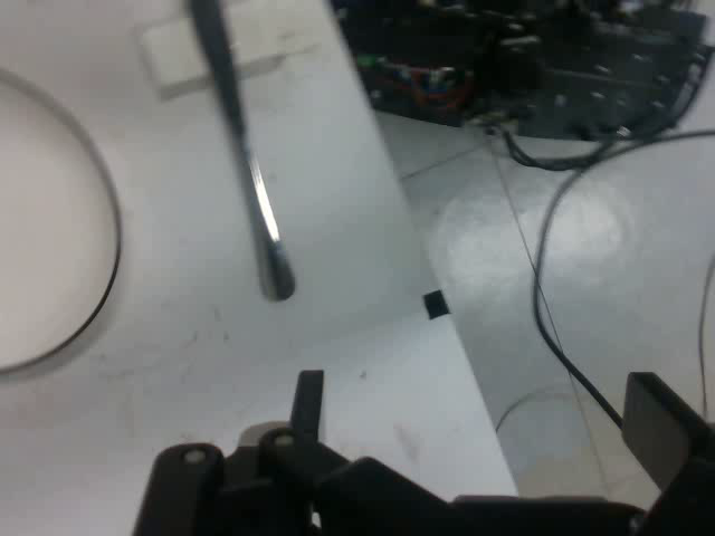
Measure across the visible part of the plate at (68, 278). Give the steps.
Physical size: about 14.5 cm
Opposite edges: (61, 106), (61, 350)
Size in pixels = 350 - 106 = 244 px
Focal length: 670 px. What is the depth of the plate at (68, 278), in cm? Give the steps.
Distance = focal length * physical size / size in pixels = 670 * 14.5 / 244 = 39.8 cm
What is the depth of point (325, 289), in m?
0.431
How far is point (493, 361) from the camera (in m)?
1.094
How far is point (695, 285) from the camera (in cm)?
110.4
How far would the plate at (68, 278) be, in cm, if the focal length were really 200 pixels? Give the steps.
Distance = focal length * physical size / size in pixels = 200 * 14.5 / 244 = 11.9 cm
